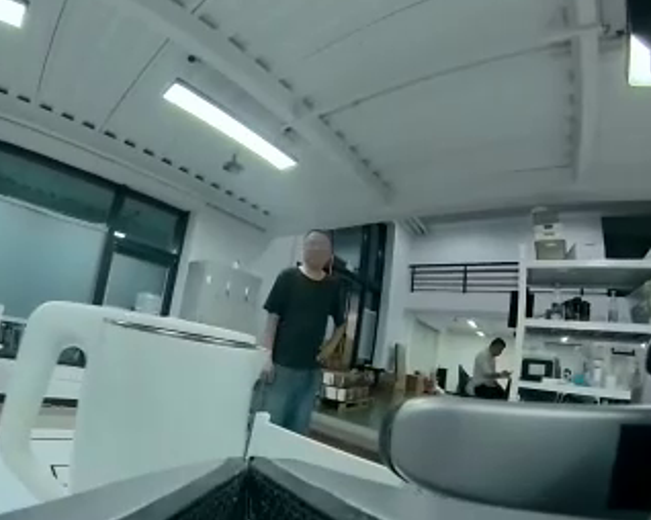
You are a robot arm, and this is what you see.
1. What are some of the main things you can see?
Kettle, people, shelves, windows, ceiling lights
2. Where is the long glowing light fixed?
On the ceiling
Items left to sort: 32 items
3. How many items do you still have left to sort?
I have 32 items left to sort.
4. Guess how far the surface at 275,209 is from the lens. Give it in metres. Answer in a sentence.
The surface at 275,209 sits 4.4 meters from the camera.
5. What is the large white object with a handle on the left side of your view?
A white kettle
6. Find out if the kettle at pixel 142,404 is farther than 0.3 meters from the camera
Write 1 for yes and 0 for no.
0
7. How far would I have to move to get from the surface at 275,209 to the kettle at pixel 142,404 in a straight line in metres? Answer in a sentence.
Measured in 3D, the distance from the surface at 275,209 to the kettle at pixel 142,404 is 4.4 meters.
